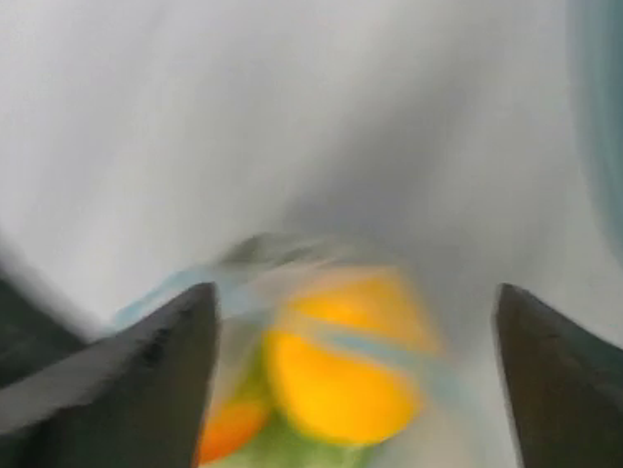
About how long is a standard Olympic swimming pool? A standard Olympic swimming pool is 50 metres long.
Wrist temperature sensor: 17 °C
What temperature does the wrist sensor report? 17 °C.
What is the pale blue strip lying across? The pale blue strip runs across the front of the yellow-orange rounded shape.
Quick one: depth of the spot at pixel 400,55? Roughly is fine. Maybe 44 centimetres.
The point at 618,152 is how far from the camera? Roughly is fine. 33 centimetres from the camera.
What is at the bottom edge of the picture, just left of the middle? It is a blurry bright yellow-orange rounded shape, too unclear to name for sure.
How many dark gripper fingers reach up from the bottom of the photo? Two.
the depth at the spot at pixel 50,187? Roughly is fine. 56 centimetres or so.
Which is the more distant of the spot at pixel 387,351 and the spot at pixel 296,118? The spot at pixel 296,118.
